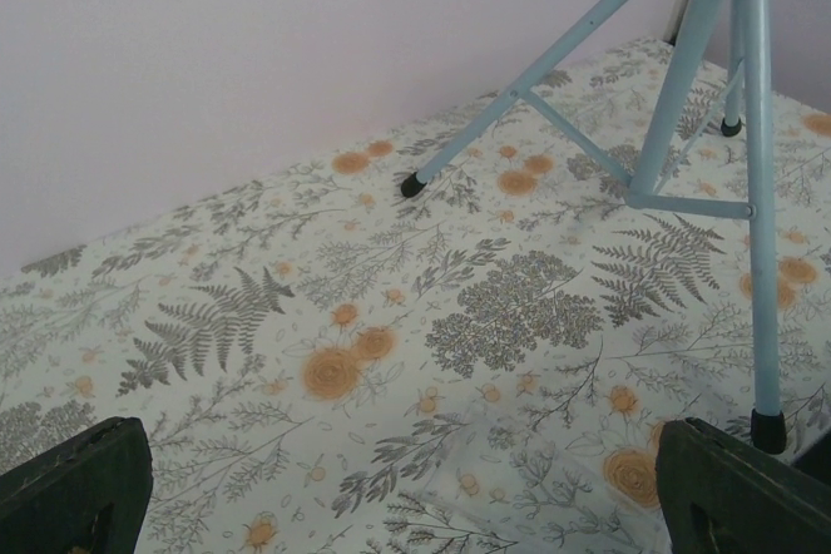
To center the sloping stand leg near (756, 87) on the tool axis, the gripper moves 0.208 m right and 0.026 m up.
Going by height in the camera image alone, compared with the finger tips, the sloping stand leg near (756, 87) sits higher.
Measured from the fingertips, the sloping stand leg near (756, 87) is 0.334 m away.
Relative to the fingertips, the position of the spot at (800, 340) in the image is higher.
